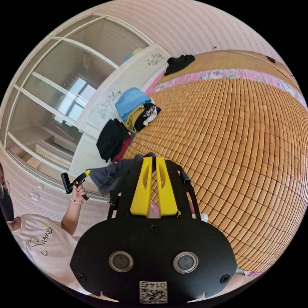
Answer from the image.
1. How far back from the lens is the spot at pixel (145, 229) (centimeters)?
It's roughly 4.3 cm from the lens.
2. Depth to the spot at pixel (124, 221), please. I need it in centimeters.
Close to 4.7 cm.
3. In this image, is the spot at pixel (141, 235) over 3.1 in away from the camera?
No.
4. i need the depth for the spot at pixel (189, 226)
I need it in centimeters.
4.3 cm from the camera.
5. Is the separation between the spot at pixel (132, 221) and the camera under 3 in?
Yes.
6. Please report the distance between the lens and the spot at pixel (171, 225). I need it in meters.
Looks like 0.045 m.
